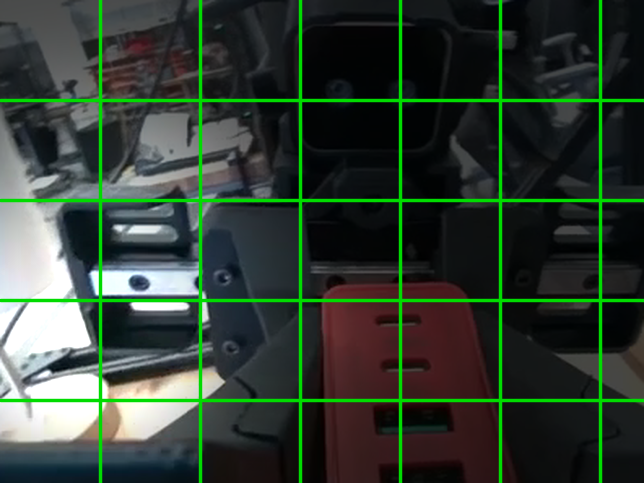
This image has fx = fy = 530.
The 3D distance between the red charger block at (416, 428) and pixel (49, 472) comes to 58 mm.
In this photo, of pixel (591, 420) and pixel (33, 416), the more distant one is pixel (33, 416).
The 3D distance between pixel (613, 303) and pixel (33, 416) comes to 541 mm.
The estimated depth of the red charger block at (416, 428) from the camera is 81 mm.
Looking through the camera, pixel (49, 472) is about 35 mm away.
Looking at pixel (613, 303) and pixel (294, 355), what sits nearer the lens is pixel (294, 355).
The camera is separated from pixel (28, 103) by 4025 mm.
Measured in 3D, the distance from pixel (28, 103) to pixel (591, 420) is 4656 mm.
